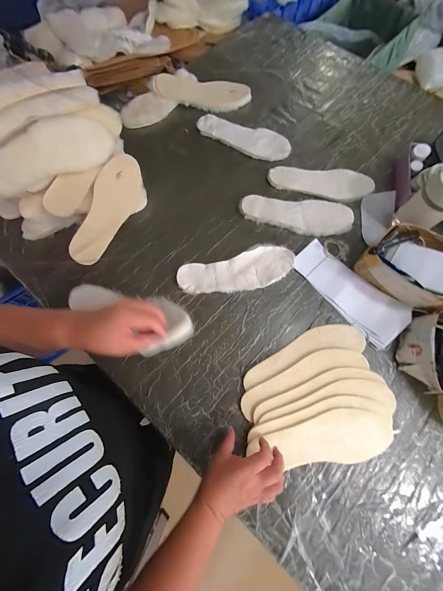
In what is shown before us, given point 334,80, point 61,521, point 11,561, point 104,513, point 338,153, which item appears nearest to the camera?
point 11,561

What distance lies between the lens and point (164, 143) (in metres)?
0.665

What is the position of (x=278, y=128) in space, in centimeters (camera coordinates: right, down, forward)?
(16.9, -49.9, 69.0)

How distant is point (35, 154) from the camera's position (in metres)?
0.475

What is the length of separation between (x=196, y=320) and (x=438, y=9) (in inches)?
108.08

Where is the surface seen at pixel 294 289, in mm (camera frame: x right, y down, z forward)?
(172, -15, 543)

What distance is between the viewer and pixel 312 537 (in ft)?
1.283

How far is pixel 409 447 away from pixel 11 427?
2.015 feet

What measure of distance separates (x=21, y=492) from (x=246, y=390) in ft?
1.148

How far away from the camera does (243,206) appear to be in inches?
23.14

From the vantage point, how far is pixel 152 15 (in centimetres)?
74.3

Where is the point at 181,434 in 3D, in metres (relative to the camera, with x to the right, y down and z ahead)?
(-0.075, 0.266, 0.440)

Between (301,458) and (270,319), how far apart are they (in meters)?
0.268

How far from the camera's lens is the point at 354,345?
1.597ft

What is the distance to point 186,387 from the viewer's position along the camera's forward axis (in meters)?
0.471

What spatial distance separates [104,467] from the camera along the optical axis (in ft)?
0.777

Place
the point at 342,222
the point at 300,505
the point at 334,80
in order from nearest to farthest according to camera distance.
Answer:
1. the point at 300,505
2. the point at 342,222
3. the point at 334,80

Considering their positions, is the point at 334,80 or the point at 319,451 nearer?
the point at 319,451

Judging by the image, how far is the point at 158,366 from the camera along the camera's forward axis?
18.96 inches

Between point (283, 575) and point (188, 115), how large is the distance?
75.82 inches

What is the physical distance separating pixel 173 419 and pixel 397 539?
1.423 feet

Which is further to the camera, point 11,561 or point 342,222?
point 342,222

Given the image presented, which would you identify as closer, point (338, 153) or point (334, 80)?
point (338, 153)
